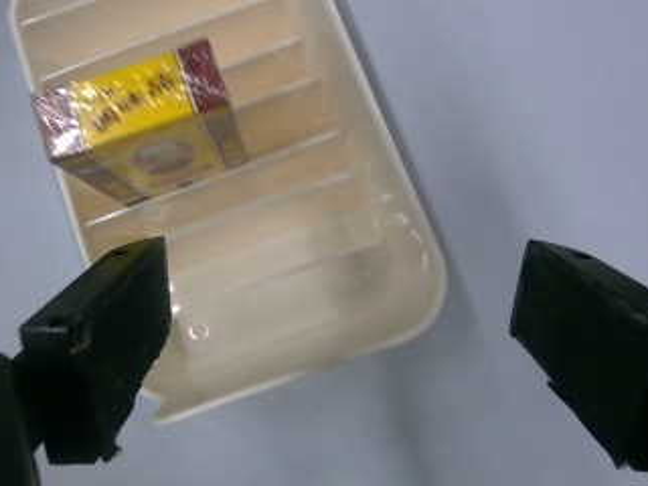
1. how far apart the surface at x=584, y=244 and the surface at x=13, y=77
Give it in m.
0.363 meters
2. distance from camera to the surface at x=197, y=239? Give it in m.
0.240 meters
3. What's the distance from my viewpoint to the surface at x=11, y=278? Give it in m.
0.247 meters
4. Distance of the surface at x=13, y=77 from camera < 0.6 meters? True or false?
true
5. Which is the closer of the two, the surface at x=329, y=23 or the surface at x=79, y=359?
the surface at x=79, y=359
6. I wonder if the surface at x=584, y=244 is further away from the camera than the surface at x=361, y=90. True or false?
true
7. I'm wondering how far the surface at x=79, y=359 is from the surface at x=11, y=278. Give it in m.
0.239 meters
